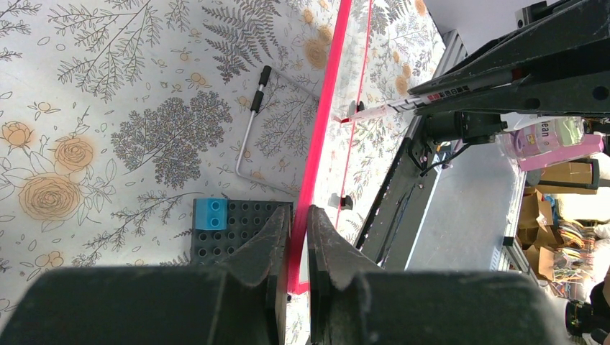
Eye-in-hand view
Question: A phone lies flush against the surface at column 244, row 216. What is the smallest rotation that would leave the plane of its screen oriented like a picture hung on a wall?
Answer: 87 deg.

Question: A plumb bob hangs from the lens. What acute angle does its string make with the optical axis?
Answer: 39 deg.

